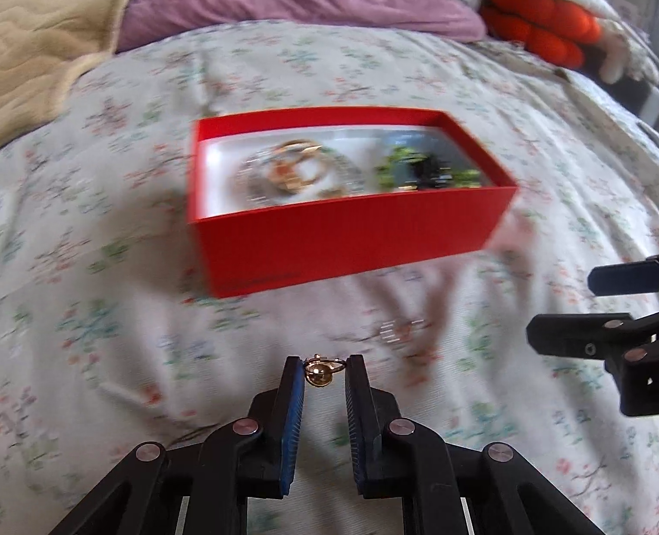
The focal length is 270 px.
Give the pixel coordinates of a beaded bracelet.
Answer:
(297, 173)

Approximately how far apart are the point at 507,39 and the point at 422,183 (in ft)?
2.73

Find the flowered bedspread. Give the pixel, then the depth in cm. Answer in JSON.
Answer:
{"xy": [112, 333], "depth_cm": 13.0}

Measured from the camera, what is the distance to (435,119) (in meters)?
0.21

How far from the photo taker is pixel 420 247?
6.61 inches

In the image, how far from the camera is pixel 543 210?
8.74 inches

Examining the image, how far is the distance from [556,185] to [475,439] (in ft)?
0.88

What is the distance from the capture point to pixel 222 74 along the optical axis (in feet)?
0.94

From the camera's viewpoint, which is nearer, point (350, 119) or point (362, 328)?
point (362, 328)

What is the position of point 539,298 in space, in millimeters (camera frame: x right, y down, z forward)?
(135, 19, 168)

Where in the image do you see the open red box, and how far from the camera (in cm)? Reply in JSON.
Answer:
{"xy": [350, 243], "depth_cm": 14.9}

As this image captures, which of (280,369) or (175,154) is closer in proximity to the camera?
(280,369)

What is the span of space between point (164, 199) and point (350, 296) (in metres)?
0.14

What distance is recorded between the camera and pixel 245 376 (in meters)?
0.13

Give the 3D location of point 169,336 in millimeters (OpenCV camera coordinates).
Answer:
(-77, 33, 135)

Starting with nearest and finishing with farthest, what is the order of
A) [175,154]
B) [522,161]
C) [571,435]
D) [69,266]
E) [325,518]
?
[325,518] < [571,435] < [69,266] < [175,154] < [522,161]

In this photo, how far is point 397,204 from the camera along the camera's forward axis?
136mm

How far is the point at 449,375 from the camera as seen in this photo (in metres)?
0.14

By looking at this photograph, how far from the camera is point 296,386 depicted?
0.10 meters

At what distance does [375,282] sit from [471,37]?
0.75 meters
